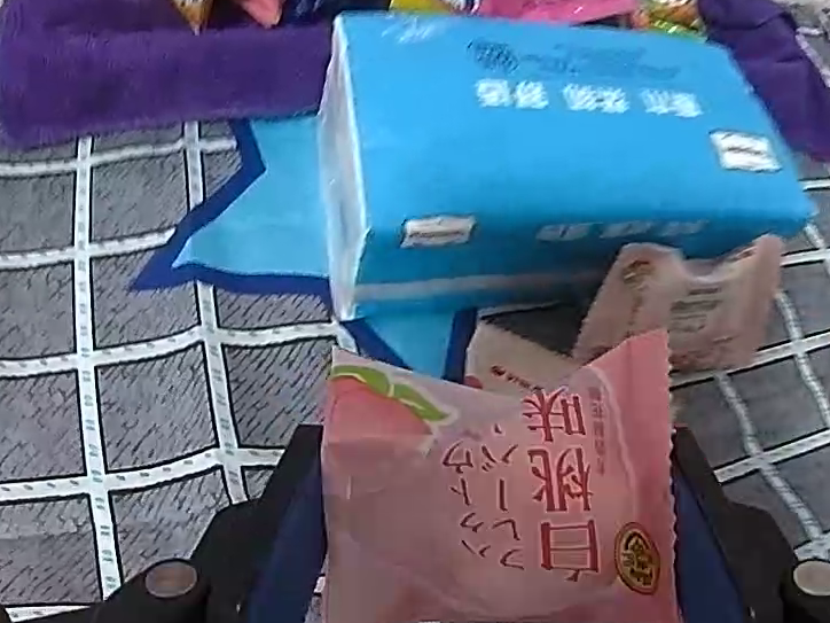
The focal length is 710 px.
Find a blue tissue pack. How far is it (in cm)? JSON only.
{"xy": [488, 157], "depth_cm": 19.3}
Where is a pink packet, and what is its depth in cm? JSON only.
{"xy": [711, 308], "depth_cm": 21.8}
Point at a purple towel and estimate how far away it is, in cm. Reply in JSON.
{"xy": [93, 54], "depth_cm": 20.5}
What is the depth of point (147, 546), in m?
0.16
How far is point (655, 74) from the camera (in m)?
0.23
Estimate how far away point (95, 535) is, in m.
0.16
